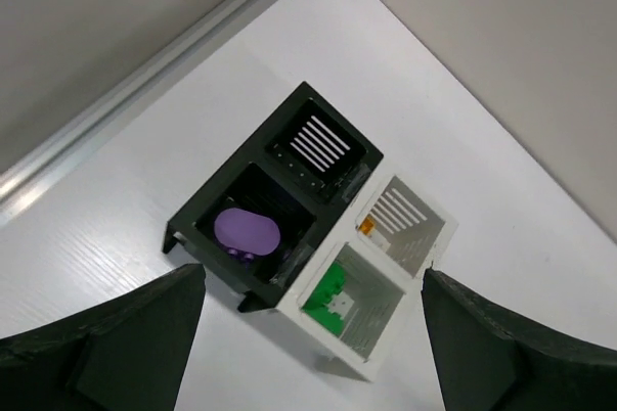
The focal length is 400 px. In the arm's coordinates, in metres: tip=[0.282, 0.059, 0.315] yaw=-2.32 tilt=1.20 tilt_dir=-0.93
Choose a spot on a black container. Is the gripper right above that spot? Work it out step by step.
Black container: pixel (303, 147)
Spot straight below the gripper: (198, 318)
Error right in the image: about 0.088 m
Error up in the image: about 0.189 m
Image right, in the arm's axes = (cos(yaw), sin(yaw)) = (cos(-2.32), sin(-2.32)) = (-0.681, -0.732)
Image up, in the arm's axes = (-sin(yaw), cos(yaw)) = (0.732, -0.681)
Move = error right * image right + error up * image up = 0.088 * (-0.681, -0.732) + 0.189 * (0.732, -0.681) = (0.078, -0.193) m
New position = tip + move = (0.282, 0.059) + (0.078, -0.193) = (0.360, -0.134) m
Length of the move = sqrt(0.078^2 + (-0.193)^2) = 0.208 m
Lined up (within 0.02 m)? 0.208 >= 0.02, so no
